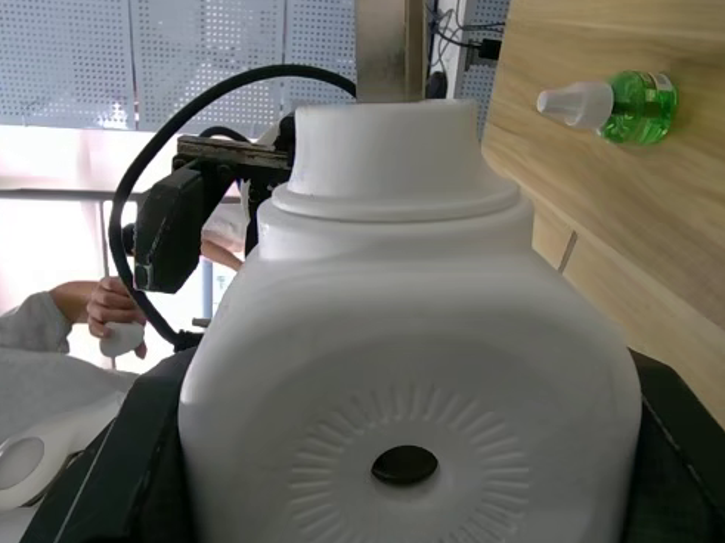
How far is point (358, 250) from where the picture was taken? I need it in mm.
Close to 67 millimeters.

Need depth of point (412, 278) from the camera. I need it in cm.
It's about 6.4 centimeters away.

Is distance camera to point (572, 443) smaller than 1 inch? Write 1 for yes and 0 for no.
0

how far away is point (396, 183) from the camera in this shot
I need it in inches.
It's 2.6 inches away.

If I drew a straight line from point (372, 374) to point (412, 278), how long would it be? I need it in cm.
Looks like 1.2 centimeters.

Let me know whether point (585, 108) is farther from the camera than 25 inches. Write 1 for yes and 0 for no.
0

